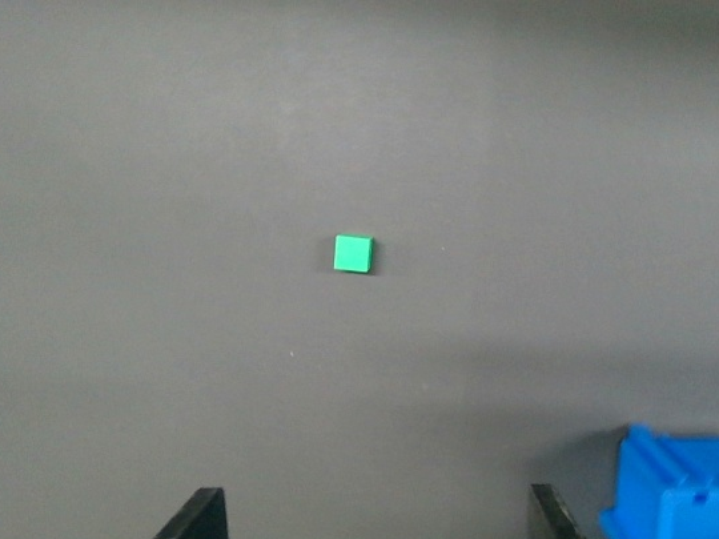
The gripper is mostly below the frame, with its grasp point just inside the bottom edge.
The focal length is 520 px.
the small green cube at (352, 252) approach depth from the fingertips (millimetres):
398
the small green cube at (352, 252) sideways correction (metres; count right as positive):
-0.05
